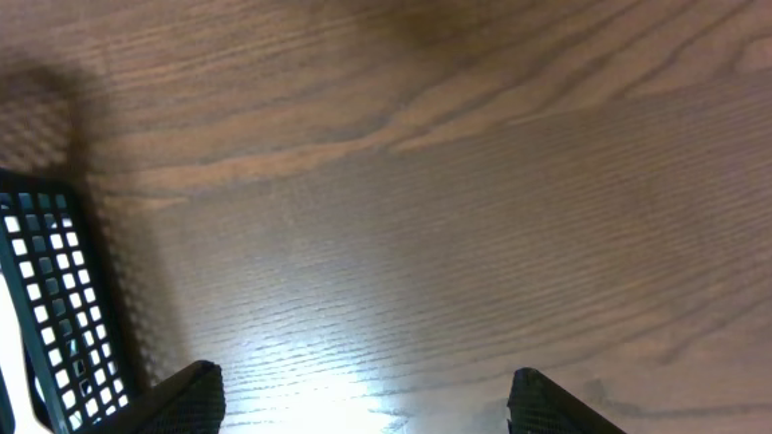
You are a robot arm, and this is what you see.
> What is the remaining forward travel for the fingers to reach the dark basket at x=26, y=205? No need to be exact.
6 inches
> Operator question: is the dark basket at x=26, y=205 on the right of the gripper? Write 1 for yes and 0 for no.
0
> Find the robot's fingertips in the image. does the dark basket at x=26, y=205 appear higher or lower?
higher
